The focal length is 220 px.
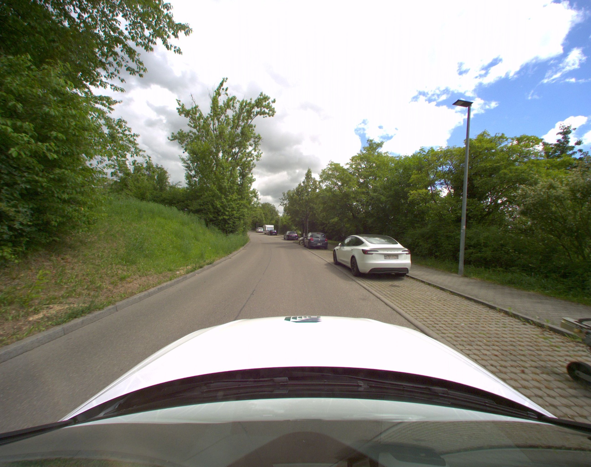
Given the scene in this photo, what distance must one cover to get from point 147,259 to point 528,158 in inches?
551

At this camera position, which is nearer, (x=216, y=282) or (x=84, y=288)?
(x=84, y=288)

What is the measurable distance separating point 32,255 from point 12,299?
5.56 feet

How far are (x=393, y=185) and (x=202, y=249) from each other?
38.0 ft

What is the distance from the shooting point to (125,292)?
5.12m

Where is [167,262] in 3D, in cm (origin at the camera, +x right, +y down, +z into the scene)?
(-493, 111, 827)

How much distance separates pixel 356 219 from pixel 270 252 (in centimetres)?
824

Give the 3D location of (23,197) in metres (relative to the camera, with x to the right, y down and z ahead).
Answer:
(-4.88, -0.61, 3.91)

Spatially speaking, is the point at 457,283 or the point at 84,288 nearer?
the point at 84,288

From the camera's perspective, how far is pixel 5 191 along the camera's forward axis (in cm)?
356

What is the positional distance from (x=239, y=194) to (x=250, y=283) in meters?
18.2

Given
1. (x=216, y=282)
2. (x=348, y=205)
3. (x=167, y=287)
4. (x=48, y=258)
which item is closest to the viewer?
(x=48, y=258)

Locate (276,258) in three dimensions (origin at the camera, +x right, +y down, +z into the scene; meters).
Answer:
(-1.40, 1.55, 13.04)

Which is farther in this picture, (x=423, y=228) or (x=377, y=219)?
(x=377, y=219)

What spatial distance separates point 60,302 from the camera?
3.94m

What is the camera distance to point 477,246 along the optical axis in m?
8.31

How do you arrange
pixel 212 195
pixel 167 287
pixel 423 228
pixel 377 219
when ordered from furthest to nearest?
pixel 212 195 > pixel 377 219 > pixel 423 228 > pixel 167 287

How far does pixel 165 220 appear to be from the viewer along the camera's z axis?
13750 mm

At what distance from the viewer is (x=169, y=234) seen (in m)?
11.5

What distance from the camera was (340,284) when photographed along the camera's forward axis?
21.5 feet

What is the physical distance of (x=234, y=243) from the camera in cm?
1614

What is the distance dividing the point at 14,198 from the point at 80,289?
188 centimetres

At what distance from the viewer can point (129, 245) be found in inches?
316
